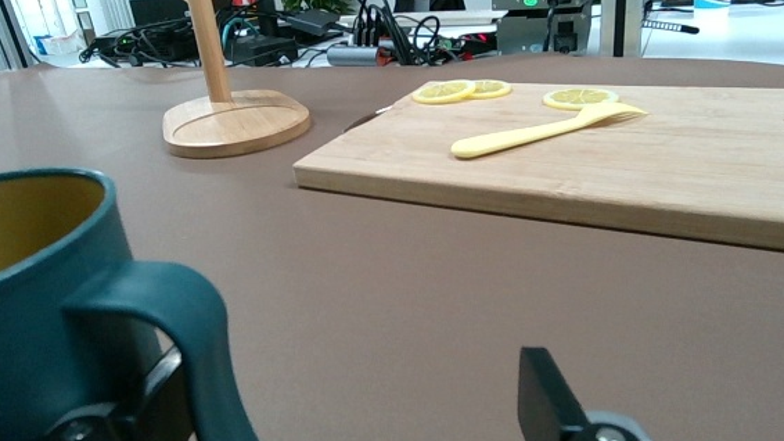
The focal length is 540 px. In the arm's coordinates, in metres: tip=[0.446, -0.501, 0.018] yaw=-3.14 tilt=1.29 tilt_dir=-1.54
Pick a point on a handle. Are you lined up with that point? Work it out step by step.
Handle: at (162, 294)
Spot straight below the gripper: (372, 439)
Gap right in the picture ≈ -0.032 m
Gap up in the picture ≈ -0.038 m (measured in the arm's xy plane; from this camera angle, the point appears above the landing spot)
Picture right, in the arm's axes = (cos(yaw), sin(yaw)) = (cos(-3.14), sin(-3.14)) = (-1.000, -0.002)
Picture up, in the arm's axes = (-sin(yaw), cos(yaw)) = (0.002, -1.000)
Move = gap right × picture right + gap up × picture up = -0.032 × (-1.000, -0.002) + (-0.038) × (0.002, -1.000) = (0.032, 0.038) m
Target = tip + move = (0.446, -0.501) + (0.032, 0.038) = (0.478, -0.463) m
Length of the move = √(0.032² + 0.038²) = 0.050 m
Lined up (within 0.02 m)? 0.050 ≥ 0.02, so no
